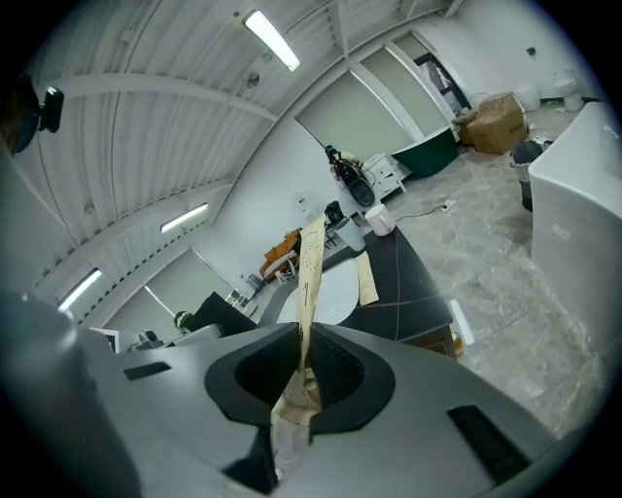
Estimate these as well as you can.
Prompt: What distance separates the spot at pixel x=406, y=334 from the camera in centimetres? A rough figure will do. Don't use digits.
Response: Twenty-two centimetres

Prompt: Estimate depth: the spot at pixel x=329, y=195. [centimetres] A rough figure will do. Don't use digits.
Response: Three hundred seventeen centimetres

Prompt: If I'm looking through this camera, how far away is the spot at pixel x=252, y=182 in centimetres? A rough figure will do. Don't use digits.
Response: Three hundred forty-two centimetres

